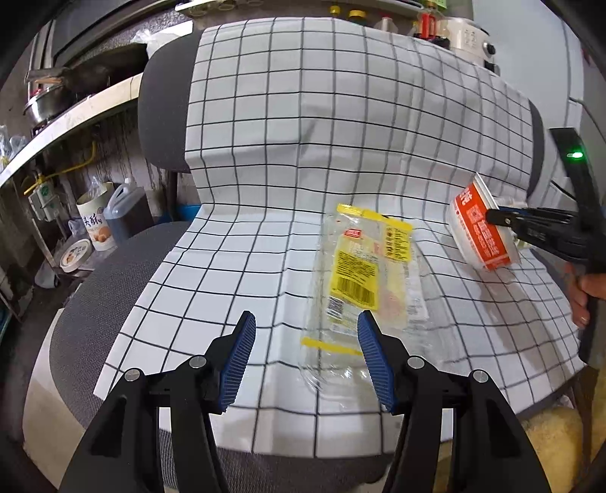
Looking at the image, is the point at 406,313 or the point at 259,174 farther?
the point at 259,174

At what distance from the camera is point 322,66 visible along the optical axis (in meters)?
0.25

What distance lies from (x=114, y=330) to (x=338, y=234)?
0.949ft

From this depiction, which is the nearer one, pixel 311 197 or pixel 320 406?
pixel 320 406

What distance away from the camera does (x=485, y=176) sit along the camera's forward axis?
0.33m

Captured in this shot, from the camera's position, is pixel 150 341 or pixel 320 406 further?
pixel 150 341

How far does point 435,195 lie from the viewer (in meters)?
0.37

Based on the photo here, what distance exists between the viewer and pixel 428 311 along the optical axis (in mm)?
216

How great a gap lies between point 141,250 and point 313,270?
0.847 feet

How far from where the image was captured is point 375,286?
22.7 cm

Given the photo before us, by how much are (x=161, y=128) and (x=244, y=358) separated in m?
0.39

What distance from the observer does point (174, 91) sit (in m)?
0.26

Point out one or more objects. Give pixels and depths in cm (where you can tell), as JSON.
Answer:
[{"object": "checked cloth", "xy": [264, 181], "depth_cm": 35.5}, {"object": "jug", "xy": [110, 219], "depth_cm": 63.9}, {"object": "bowl", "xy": [479, 231]}, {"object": "grey office chair", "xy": [102, 288]}]

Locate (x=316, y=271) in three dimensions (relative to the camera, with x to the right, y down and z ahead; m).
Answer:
(0.013, 0.016, 0.272)

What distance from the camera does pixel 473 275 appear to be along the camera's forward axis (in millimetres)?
266

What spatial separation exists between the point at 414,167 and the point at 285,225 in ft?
0.80

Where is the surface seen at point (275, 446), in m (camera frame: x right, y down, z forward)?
(-0.021, 0.133, 0.124)

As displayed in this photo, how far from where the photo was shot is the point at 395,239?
0.29 meters
